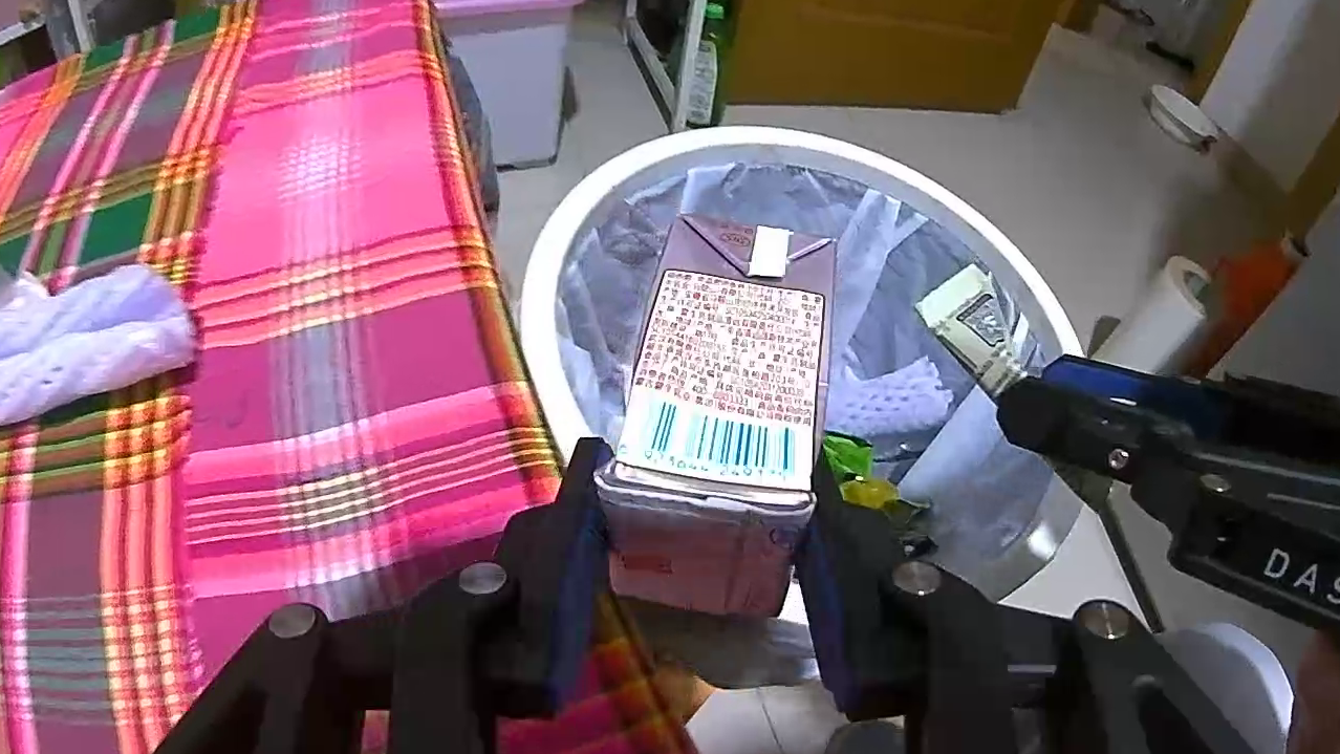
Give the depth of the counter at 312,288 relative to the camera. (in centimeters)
Maybe 17.8 cm.
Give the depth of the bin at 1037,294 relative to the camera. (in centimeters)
Maybe 28.2 cm.
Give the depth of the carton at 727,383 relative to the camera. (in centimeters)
Maybe 10.9 cm.
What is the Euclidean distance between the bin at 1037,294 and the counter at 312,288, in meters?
Roughly 0.304 m.
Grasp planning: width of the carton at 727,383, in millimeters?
Close to 33 mm.
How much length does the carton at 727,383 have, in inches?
Roughly 3.3 in.
